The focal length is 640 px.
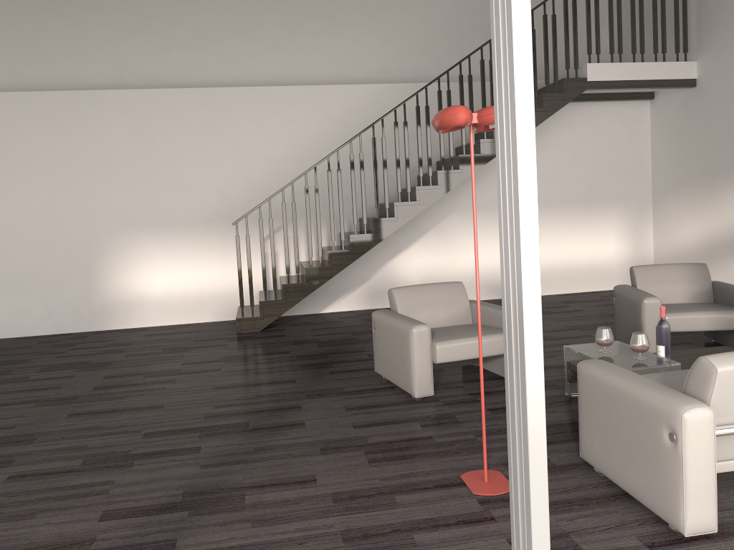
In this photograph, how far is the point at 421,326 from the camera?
4.39m

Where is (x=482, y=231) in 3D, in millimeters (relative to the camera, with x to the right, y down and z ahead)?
(1600, -260, 8782)

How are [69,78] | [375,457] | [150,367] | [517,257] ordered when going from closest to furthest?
[517,257] → [375,457] → [150,367] → [69,78]

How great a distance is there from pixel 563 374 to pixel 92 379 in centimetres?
396

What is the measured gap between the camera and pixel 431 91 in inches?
337

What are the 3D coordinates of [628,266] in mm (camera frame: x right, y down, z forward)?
(3773, 236, 9173)

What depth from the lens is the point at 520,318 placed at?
1791 mm

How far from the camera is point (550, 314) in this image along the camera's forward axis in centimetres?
745

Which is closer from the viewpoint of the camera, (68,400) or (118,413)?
(118,413)

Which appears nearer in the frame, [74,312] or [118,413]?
[118,413]

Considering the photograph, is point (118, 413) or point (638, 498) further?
point (118, 413)

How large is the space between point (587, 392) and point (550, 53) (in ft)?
26.0

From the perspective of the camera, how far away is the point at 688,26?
322 inches

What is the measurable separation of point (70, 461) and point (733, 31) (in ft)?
26.3

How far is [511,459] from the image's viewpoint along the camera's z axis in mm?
1920

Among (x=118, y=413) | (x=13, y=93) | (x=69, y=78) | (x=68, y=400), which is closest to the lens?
(x=118, y=413)

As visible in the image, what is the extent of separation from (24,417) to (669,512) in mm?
4162

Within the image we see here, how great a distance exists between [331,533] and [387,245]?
605 cm

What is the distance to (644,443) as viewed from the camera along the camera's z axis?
8.67 ft

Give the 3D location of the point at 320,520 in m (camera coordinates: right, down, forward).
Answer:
(-0.20, 1.19, 2.79)

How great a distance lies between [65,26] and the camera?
869cm

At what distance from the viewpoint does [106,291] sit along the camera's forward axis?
801 cm

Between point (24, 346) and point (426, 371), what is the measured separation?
16.9 ft
